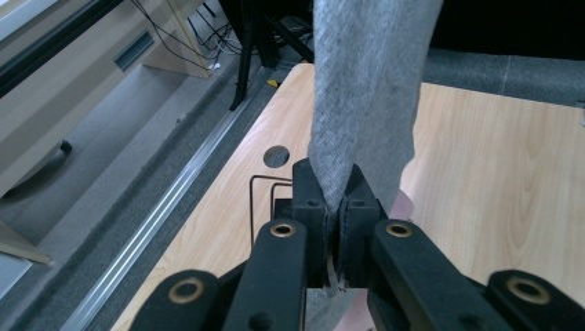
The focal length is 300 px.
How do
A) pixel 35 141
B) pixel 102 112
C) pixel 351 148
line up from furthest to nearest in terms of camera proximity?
pixel 102 112 → pixel 35 141 → pixel 351 148

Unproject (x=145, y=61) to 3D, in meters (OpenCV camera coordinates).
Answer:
(-0.902, -0.636, 1.819)

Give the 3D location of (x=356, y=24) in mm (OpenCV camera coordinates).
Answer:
(16, -35, 74)

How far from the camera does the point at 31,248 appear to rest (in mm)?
1198

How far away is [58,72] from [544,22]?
5.964 ft

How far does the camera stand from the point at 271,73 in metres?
1.61

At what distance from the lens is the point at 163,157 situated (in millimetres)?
1411

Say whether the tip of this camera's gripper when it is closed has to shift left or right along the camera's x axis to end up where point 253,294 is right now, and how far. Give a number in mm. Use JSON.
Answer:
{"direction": "left", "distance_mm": 17}

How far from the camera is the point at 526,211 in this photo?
0.40 meters

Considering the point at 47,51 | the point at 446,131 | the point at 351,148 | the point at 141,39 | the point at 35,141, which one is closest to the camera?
the point at 351,148

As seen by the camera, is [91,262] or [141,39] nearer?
[91,262]

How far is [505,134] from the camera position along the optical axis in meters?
0.47

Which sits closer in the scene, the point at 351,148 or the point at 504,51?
the point at 351,148

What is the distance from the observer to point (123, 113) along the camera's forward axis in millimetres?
1651

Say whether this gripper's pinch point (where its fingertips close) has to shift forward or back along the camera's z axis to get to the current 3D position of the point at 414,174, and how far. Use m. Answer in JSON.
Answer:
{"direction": "forward", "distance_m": 0.350}

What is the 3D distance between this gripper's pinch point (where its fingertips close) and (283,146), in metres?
0.44

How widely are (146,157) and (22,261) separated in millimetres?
597

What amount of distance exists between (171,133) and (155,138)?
88 millimetres

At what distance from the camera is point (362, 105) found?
0.08 m

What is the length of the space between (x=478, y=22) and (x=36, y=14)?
1.56 m

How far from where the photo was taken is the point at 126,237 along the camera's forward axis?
1.21 meters

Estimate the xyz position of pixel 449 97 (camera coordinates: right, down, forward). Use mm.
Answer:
(280, -122, 534)

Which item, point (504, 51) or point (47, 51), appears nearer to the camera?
point (47, 51)

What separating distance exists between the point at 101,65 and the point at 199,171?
57.2 cm

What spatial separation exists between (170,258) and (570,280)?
21.13 inches

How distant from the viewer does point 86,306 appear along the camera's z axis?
1083mm

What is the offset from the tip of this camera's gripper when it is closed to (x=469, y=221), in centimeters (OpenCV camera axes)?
(23.3, 6.9, 29.5)
